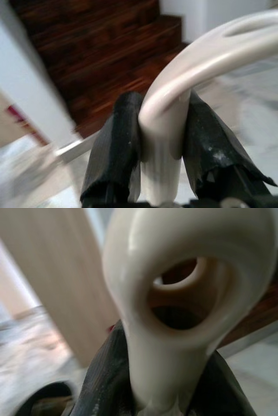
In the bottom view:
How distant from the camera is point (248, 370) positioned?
84.6 cm

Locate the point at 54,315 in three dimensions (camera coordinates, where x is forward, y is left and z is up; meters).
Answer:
(0.983, 0.482, -0.022)

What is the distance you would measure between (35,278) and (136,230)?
1004 mm

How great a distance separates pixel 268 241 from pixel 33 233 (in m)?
1.012

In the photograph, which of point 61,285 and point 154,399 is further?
point 61,285

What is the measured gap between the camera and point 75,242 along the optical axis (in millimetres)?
878

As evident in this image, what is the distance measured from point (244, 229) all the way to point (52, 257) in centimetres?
98.4

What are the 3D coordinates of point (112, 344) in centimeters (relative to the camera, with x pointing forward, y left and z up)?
(6.3, 1.0, -1.2)

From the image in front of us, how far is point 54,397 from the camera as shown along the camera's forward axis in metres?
0.800

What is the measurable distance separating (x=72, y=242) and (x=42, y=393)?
2.399 feet

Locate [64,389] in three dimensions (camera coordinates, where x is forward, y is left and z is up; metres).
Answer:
(0.782, 0.340, -0.350)

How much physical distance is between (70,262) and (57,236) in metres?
0.129

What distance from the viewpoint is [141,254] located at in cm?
5.0

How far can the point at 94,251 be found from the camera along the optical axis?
0.918m

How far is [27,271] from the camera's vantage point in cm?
87.1

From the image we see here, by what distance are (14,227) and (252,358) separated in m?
1.304

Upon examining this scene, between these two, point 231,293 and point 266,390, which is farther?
point 266,390

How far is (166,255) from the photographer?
50 millimetres

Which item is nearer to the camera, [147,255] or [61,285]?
[147,255]

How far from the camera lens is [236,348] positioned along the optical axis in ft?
3.027

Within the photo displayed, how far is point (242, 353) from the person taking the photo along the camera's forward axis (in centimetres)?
92.6
